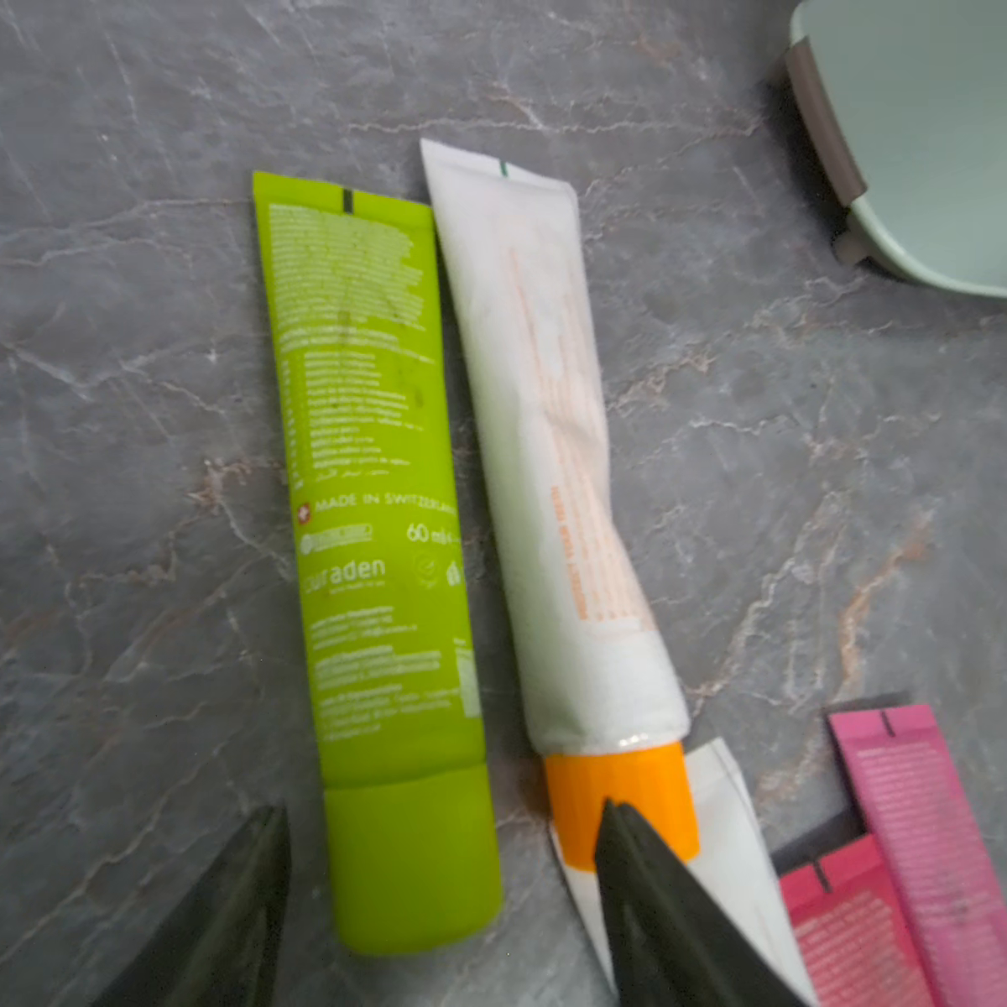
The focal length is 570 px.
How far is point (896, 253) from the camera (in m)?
0.23
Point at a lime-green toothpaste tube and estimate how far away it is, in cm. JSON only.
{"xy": [347, 246], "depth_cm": 12.7}
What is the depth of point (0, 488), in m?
0.10
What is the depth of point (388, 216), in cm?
13.6
